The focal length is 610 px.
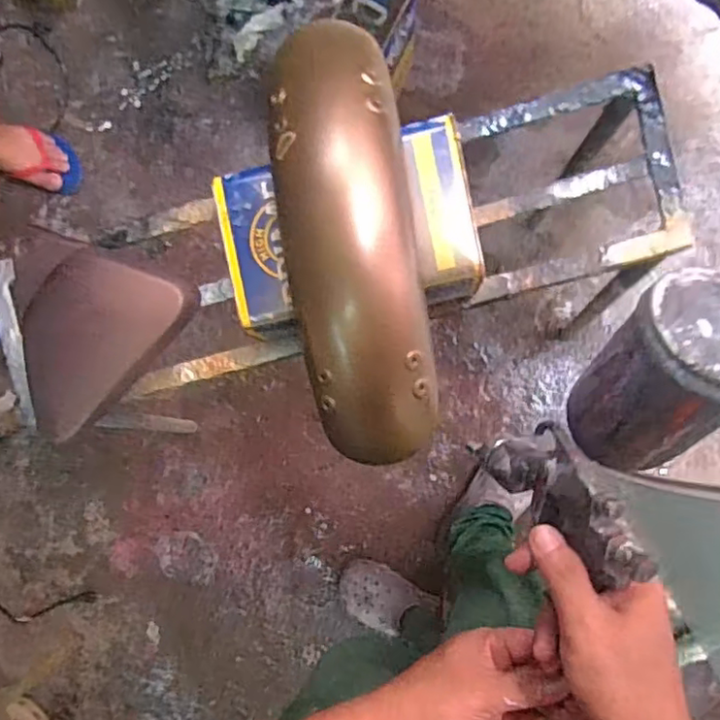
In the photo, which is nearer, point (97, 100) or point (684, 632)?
point (684, 632)

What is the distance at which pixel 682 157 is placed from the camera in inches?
50.84

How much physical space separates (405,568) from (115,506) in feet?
2.115

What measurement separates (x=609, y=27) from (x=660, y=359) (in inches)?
48.55

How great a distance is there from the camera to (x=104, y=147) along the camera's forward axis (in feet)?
4.422

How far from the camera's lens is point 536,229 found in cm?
120.4

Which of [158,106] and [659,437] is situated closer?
[659,437]

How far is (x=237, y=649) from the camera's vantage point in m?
1.228

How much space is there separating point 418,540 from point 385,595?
0.129 metres

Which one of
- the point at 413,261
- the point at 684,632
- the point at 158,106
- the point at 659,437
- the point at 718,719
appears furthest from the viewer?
the point at 158,106

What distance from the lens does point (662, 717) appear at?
31.1cm

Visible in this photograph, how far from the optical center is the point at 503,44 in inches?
51.67

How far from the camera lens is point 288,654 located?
1.210m

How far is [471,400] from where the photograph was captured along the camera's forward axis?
4.160 feet

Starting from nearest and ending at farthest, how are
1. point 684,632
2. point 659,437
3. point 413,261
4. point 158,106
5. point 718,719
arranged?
point 659,437
point 413,261
point 684,632
point 718,719
point 158,106

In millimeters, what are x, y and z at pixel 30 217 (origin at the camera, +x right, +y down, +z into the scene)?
(-718, -298, 1343)

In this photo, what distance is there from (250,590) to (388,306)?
88.4cm

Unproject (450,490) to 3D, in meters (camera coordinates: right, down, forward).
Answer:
(0.179, 0.269, 1.211)

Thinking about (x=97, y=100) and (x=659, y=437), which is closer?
(x=659, y=437)

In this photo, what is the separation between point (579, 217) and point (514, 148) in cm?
18.1

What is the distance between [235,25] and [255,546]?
108.0cm

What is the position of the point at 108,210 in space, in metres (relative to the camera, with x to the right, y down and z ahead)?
(-0.554, -0.316, 1.362)

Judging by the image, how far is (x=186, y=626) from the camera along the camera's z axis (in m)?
1.253
